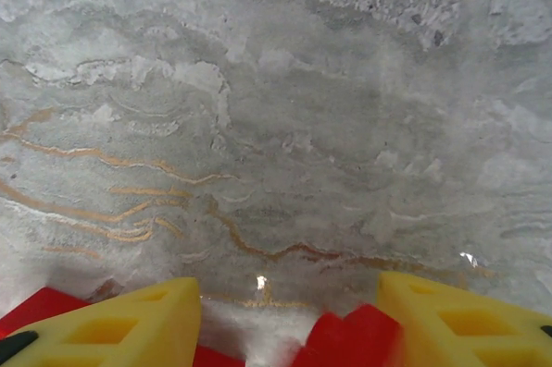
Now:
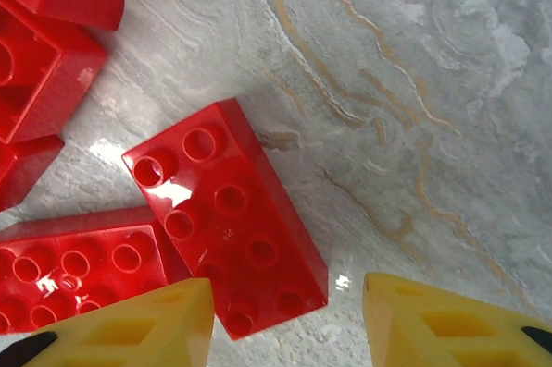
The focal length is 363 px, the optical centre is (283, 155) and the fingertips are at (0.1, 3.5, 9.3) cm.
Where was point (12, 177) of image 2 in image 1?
out of view
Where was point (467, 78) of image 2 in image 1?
[191, 127]
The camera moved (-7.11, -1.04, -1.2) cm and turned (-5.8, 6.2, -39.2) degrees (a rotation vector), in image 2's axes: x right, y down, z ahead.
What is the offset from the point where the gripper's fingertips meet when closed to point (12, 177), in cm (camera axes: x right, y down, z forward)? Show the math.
In image 1: out of view, so can't triangulate
Depth ≈ 10.8 cm
Right of the camera = (x − centre x) × depth / focal length = (12 − 283) × 10.8 / 363 = -8.1 cm
Down from the camera = (y − centre y) × depth / focal length = (177 − 155) × 10.8 / 363 = 0.7 cm
Offset = (right, down, depth) − fingertips = (-8.1, 0.7, 10.8) − (0.1, 3.5, 9.3) = (-8.2, -2.8, 1.5) cm
Between the fingers? no
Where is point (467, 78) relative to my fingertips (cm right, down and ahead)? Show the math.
In image 1: (191, 127)
Lens distortion: small
Without the rotation = (191, 127) rotated by (5.8, -6.2, 39.2) degrees = (202, 23)
Parallax in x = 202 − 467 = -265 px
Pixels from centre = 202 − 283 = -81 px
Depth = (focal length × move right − pixels from centre × move ahead) / parallax = (363 × (-7.11) − (-81) × (-1.2)) / (-265) = (-2580.93 − 97.2) / (-265) = -2678.13 / (-265) = 10.1 cm
Right of the camera = (x − centre x) × depth / focal length = (467 − 283) × 10.1 / 363 = 5.1 cm
Down from the camera = (y − centre y) × depth / focal length = (78 − 155) × 10.1 / 363 = -2.1 cm
Offset = (right, down, depth) − fingertips = (5.1, -2.1, 10.1) − (0.1, 3.5, 9.3) = (5.0, -5.6, 0.8) cm
Between the fingers? no
